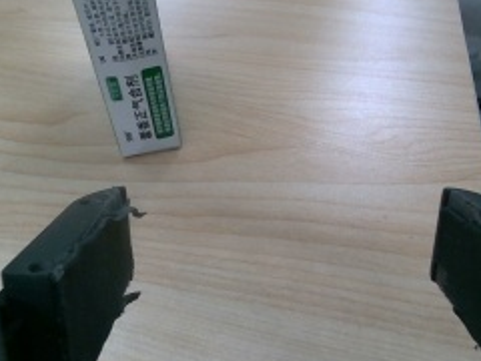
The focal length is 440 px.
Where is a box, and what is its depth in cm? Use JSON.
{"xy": [121, 49], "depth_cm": 16.1}
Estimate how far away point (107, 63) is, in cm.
16.4
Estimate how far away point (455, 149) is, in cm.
20.5
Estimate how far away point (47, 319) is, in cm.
6.6
